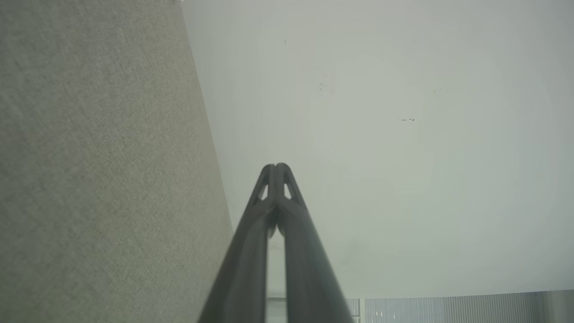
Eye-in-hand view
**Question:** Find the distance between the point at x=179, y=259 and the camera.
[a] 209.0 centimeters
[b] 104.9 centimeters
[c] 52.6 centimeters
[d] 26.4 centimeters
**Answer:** d

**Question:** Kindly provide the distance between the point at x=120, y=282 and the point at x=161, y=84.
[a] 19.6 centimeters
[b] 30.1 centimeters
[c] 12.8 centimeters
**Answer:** a

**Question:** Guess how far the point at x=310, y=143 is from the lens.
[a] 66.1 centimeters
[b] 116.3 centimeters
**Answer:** a

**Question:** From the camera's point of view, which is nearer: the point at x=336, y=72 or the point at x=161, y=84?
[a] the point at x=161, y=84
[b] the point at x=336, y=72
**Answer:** a

